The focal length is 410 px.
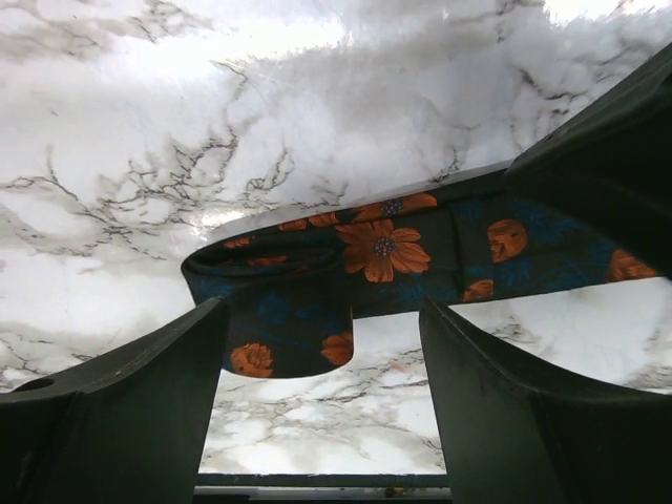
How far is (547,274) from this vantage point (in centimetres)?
19.7

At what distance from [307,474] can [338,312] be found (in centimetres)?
16.2

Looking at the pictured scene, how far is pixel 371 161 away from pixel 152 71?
0.105 meters

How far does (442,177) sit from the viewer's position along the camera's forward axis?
193 mm

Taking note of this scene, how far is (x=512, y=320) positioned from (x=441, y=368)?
0.402 feet

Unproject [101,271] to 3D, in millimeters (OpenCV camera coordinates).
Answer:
(-130, 8, 223)

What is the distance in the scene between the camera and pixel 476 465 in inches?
3.55

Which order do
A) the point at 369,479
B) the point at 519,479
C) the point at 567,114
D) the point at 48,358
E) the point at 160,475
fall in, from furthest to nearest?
1. the point at 369,479
2. the point at 48,358
3. the point at 567,114
4. the point at 160,475
5. the point at 519,479

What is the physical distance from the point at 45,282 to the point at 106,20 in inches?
5.65

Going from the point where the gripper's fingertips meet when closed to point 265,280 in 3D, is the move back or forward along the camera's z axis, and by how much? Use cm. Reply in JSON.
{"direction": "forward", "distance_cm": 2.2}

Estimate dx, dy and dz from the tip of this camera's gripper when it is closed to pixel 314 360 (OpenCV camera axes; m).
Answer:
(-0.004, 0.027, 0.031)

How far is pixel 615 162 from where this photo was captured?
0.112 m

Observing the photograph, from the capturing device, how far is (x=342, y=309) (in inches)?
7.25

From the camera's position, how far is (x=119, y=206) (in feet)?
0.679

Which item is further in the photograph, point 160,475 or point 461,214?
point 461,214

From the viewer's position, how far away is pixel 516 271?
0.196 metres

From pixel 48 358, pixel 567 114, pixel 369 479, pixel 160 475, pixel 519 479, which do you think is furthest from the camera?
pixel 369 479

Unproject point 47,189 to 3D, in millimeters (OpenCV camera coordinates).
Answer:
(-147, -34, 205)

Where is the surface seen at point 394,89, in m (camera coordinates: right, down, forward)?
(0.024, -0.073, 0.178)

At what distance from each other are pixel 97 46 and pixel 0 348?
19.3 cm

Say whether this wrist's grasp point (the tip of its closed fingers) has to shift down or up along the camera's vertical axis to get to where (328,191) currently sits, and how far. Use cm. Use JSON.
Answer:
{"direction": "up", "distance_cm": 5.0}

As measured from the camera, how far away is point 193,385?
0.376 feet

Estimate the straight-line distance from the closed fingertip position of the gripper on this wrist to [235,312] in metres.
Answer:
0.049

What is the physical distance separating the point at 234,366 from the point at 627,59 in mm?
215

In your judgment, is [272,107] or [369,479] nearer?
[272,107]

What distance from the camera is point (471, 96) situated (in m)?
0.178

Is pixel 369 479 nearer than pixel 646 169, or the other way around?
pixel 646 169
